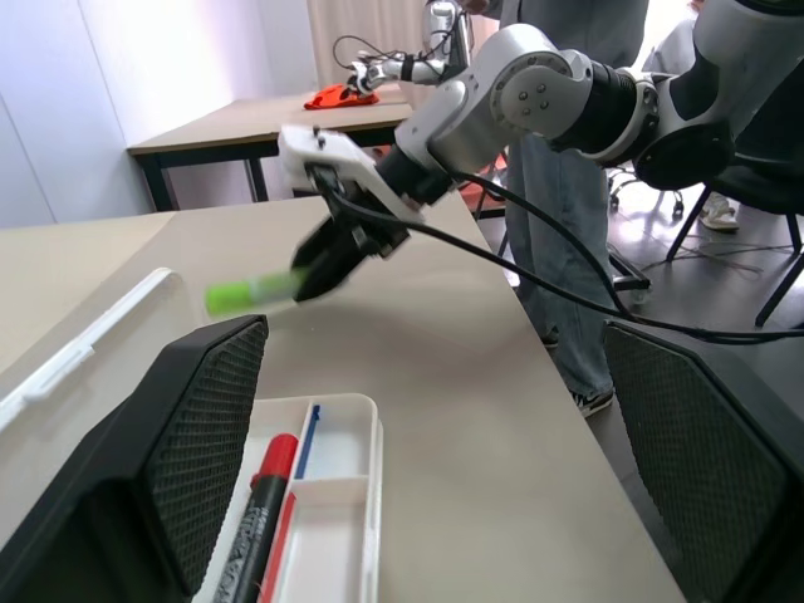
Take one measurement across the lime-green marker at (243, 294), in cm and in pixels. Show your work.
Physical span ~ 7.6 cm
Endpoints: (206, 302), (300, 284)
Apparent span = sqrt((300 - 206)**2 + (302 - 284)**2) = 96 px
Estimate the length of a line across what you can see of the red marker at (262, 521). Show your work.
Physical span ~ 1.4 cm
Endpoints: (244, 515), (275, 525)
Apparent span = sqrt((275 - 244)**2 + (525 - 515)**2) = 33 px
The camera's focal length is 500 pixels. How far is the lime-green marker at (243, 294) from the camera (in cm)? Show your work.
Depth = focal length * physical span / apparent span = 500 * 7.6 / 96 = 39.6 cm
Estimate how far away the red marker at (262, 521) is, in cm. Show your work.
Depth = focal length * physical span / apparent span = 500 * 1.4 / 33 = 21.2 cm
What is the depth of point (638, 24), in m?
0.86
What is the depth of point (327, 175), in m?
0.33
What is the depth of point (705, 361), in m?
0.07
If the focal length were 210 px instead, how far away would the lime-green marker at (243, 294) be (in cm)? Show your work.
Depth = focal length * physical span / apparent span = 210 * 7.6 / 96 = 16.6 cm
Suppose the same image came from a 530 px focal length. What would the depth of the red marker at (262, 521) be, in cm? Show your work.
Depth = focal length * physical span / apparent span = 530 * 1.4 / 33 = 22.5 cm
